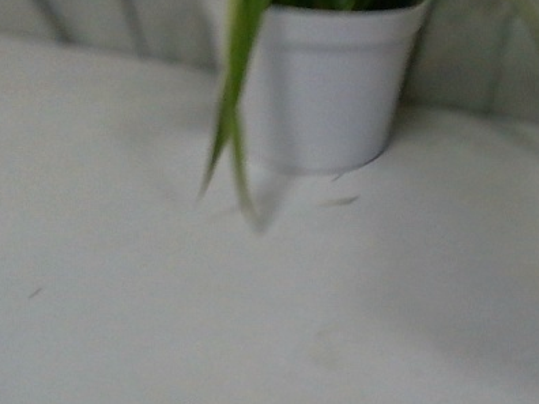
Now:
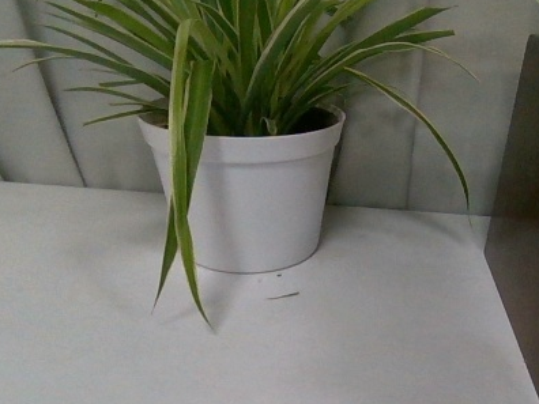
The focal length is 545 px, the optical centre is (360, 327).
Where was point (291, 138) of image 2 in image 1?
[366, 18]
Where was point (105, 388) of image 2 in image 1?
[143, 282]
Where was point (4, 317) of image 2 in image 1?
[51, 195]
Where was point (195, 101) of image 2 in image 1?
out of view
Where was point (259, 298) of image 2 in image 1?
[312, 201]
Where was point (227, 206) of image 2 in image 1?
[287, 93]
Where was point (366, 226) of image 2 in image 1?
[440, 130]
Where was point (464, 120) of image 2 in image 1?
out of view
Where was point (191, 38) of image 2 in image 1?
out of view
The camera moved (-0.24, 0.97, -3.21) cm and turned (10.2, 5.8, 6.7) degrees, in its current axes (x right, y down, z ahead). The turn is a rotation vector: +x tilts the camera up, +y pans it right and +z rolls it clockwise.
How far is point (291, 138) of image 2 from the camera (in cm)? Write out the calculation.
Same point in image 1: (366, 18)
Lens distortion: small
Without the rotation = (366, 18) rotated by (-10.2, -5.8, -6.7) degrees = (284, 138)
Shift in x = 284 - 291 = -7 px, too small to triangulate
Depth by eye ≈ 43.9 cm
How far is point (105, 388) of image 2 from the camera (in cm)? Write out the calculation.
Same point in image 1: (143, 282)
Lens distortion: small
Without the rotation = (143, 282) rotated by (-10.2, -5.8, -6.7) degrees = (77, 410)
Shift in x = 77 - 105 = -28 px
Pixels from centre = 77 - 360 = -283 px
Depth = (focal length * move right - pixels from centre * move ahead) / shift = (545 * (-0.24) - (-283) * (-3.21)) / (-28) = (-130.8 - 908.43) / (-28) = -1039.23 / (-28) = 37.1 cm
